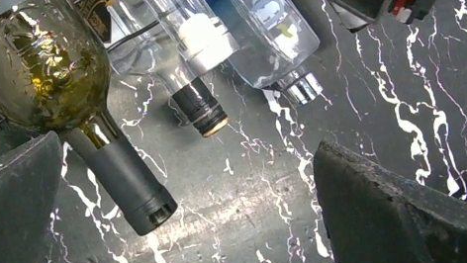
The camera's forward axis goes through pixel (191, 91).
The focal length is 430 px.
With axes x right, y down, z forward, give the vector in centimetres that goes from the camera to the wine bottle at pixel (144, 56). (-3.8, -2.8, 35.3)
